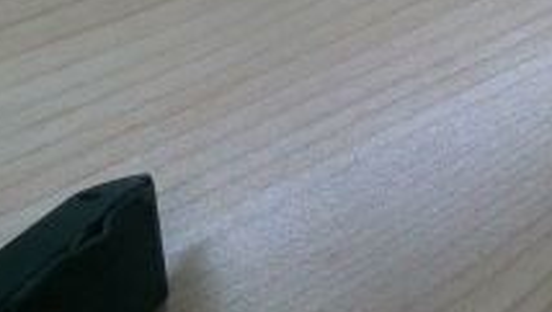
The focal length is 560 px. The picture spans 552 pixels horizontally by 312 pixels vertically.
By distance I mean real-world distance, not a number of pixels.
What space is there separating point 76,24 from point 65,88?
0.018 metres

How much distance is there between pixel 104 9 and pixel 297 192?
66mm

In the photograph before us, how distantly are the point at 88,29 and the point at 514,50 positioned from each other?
95 millimetres

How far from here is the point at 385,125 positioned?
112mm

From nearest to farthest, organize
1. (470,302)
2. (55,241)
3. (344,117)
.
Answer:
(55,241) → (470,302) → (344,117)

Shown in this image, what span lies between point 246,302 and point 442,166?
0.045 meters

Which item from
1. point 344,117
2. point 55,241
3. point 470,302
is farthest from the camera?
point 344,117

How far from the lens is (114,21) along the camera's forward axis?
134 mm

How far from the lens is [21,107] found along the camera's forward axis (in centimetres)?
12.6

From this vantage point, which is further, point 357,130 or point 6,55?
point 6,55

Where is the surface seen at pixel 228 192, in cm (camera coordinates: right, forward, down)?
(-0.9, 11.0, 0.7)

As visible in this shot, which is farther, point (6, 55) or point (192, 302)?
point (6, 55)

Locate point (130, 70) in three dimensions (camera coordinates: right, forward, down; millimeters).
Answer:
(-30, 127, -18)

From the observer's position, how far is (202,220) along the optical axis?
0.353 feet

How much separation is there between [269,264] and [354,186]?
0.022 m

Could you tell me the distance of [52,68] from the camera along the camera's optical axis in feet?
0.425

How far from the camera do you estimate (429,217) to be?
0.102m

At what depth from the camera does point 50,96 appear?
12.6 cm

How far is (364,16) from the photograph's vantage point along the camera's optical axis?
4.99 inches

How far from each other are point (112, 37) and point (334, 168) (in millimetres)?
60

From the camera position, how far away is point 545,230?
9.7 centimetres

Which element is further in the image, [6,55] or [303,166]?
[6,55]

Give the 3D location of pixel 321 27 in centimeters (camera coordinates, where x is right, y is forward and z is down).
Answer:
(1.1, 12.6, -2.9)
